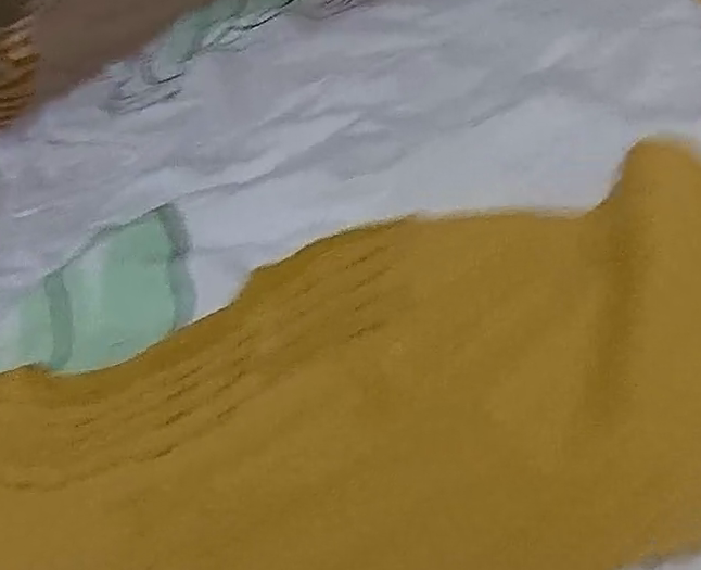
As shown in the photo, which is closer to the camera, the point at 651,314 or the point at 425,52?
the point at 651,314

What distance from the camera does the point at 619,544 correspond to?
0.604 feet

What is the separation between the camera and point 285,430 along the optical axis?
0.276 metres

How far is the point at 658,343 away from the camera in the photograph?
21.6 cm

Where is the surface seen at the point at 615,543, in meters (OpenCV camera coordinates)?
(0.065, 0.063, 0.184)

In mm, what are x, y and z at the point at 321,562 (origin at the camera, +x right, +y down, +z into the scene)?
(-10, 79, 225)

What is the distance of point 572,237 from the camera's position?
0.282 metres

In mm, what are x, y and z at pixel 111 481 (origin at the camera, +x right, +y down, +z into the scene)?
(-98, 74, 311)

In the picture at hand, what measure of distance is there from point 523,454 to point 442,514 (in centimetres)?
2.8

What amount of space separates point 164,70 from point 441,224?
52.0 cm

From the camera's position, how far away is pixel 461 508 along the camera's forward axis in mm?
215

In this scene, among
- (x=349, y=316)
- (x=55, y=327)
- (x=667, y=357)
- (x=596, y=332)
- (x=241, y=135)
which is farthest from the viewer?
(x=241, y=135)

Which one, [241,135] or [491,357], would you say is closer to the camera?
[491,357]

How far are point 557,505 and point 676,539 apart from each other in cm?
3.4

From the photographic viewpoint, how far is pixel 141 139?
0.634m

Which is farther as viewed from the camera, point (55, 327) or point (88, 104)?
point (88, 104)

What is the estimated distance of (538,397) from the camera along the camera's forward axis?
232mm

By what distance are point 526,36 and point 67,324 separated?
0.970ft

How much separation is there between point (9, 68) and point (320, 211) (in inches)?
34.15

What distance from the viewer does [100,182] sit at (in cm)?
60.8

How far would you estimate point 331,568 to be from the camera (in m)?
0.221

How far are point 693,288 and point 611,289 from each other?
0.109ft

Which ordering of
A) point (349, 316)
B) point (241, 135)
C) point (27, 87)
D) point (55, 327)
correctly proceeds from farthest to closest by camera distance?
point (27, 87)
point (241, 135)
point (55, 327)
point (349, 316)
